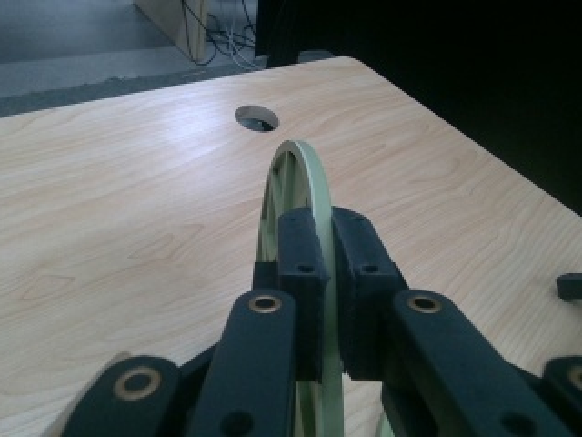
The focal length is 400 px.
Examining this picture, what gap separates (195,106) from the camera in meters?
0.417

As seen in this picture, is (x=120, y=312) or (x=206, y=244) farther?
(x=206, y=244)

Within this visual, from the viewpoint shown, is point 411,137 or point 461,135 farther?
point 461,135

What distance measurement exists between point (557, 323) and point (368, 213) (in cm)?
18.2

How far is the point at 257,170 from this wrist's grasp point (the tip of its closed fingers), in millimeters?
268

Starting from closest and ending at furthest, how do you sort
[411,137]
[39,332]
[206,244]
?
[39,332] < [206,244] < [411,137]

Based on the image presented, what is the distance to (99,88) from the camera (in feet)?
4.518

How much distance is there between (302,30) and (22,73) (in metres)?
0.979

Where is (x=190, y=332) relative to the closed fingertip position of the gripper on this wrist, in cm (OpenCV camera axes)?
(-7.1, 6.5, 13.7)

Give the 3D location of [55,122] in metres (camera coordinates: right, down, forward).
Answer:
(-0.212, -0.086, 0.347)

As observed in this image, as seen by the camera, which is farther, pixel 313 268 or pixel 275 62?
pixel 275 62

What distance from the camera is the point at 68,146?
13.06 inches

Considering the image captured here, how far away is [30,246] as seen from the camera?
10.29 inches

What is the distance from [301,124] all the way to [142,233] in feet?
0.741

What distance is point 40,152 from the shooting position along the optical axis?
12.59 inches

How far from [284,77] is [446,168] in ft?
0.752

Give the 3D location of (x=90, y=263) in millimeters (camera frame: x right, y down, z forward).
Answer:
(-138, 30, 265)

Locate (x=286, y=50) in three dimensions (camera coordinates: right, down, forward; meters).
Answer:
(-0.018, -0.593, 1.389)

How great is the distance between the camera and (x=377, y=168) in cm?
42.3

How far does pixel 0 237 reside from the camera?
0.260 m

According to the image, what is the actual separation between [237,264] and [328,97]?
0.290 m

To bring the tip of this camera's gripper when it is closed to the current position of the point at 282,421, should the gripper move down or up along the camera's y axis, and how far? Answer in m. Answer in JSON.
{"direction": "down", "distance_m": 0.017}

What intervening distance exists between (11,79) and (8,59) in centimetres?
13.4

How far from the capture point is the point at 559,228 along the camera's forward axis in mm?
433

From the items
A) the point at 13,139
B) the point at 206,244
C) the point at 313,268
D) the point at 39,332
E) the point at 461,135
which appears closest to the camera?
the point at 313,268

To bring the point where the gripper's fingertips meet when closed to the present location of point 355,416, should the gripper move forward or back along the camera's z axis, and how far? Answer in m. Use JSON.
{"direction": "forward", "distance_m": 0.129}

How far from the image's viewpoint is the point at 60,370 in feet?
0.710
